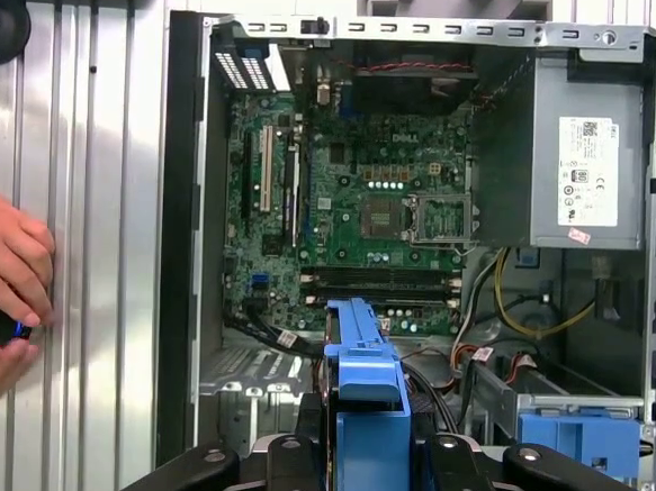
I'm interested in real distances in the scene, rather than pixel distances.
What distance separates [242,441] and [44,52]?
18.67 inches

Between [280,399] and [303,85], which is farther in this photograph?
[303,85]

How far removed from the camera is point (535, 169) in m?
0.32

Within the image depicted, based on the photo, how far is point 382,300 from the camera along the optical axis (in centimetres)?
44.9

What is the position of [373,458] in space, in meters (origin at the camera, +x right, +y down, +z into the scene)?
(0.013, 0.061, 0.128)

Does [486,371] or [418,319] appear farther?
[418,319]

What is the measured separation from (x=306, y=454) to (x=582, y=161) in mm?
301

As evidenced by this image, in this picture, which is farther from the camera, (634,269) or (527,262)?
(527,262)

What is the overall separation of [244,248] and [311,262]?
2.74 inches

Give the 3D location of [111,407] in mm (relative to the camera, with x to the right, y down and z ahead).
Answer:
(-234, 176, 483)

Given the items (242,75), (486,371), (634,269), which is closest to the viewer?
(634,269)

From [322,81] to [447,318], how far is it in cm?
26.7

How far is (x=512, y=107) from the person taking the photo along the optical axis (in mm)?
355

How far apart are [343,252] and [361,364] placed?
0.32 meters

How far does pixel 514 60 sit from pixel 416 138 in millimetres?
144

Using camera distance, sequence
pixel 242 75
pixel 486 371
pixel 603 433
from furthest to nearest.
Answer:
pixel 242 75, pixel 486 371, pixel 603 433

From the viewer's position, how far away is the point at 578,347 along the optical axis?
41.8 cm

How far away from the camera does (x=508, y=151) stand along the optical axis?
0.36 m

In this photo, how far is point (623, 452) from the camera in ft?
0.99

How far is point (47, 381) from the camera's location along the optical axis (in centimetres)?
48.5

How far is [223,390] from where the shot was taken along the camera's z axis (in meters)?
0.32

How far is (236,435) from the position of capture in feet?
1.56

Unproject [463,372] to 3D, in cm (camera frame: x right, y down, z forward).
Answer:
(12.9, 12.2, 42.6)
